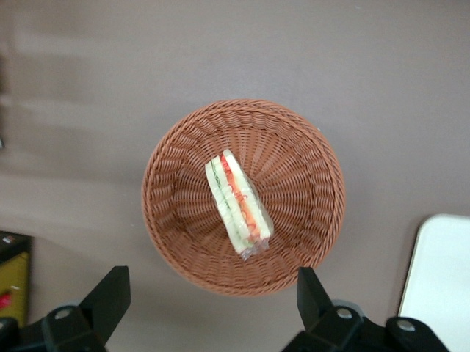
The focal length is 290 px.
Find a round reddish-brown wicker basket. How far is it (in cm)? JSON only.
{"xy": [308, 153], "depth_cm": 41.7}
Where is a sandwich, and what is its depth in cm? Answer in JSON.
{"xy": [239, 206], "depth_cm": 36.4}
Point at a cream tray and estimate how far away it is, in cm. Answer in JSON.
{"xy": [441, 283], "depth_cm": 47.4}
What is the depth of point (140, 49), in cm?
43.2
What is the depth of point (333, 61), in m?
0.42
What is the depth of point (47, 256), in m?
0.49
